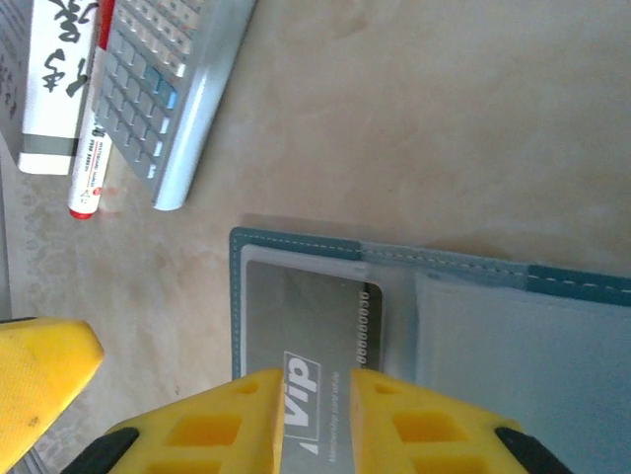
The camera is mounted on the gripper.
1. Measure the straight-line distance from the spot at (x=429, y=103) to the grey card located at (x=306, y=316). Use centimetres. Answer in a sentence.
My estimate is 7.0 cm.
2. Please estimate how far the spot at (x=111, y=189) lies from the spot at (x=59, y=459). Use centimetres. Answer in a sentence.
It comes to 29.6 cm.
3. What's the distance from my viewpoint to the grey card located at (x=306, y=316) (centimetres)? Answer in a sentence.
It's 12.0 cm away.
4. Can you tell how far the spot at (x=155, y=260) is from the camera (centimetres)? Tell me briefly.
Depth: 20.2 cm.
5. What's the straight distance from the spot at (x=155, y=260) over to the spot at (x=83, y=281) (centimetres)? Answer in a sentence.
They're about 11.5 cm apart.
6. Which is more close to camera, the spot at (x=59, y=459) or the spot at (x=83, y=281)? Tell me briefly.
The spot at (x=83, y=281), I think.
